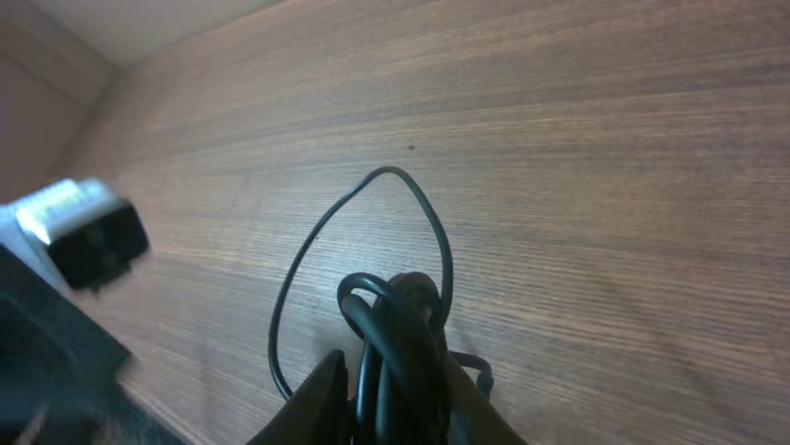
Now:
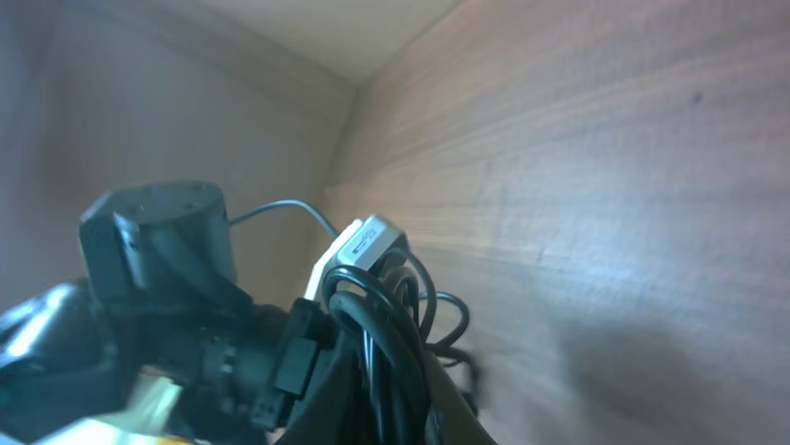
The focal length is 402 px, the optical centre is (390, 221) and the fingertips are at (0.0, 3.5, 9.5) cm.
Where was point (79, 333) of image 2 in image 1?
out of view
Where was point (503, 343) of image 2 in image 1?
[234, 360]
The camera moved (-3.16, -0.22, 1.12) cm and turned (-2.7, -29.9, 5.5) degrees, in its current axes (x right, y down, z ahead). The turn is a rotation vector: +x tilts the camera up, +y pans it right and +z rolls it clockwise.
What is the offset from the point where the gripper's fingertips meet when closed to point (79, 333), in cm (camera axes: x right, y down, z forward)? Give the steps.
Match in image 1: out of view, so can't triangulate
Depth ≈ 21.4 cm
Right of the camera ≈ -16.8 cm
Down from the camera ≈ 6.0 cm
From the fingertips = (right, down, depth) - fingertips = (-16.8, 6.0, 21.4) - (0.0, 3.5, 9.5) = (-16.8, 2.5, 11.9) cm
Is that point where the fingertips would close? no
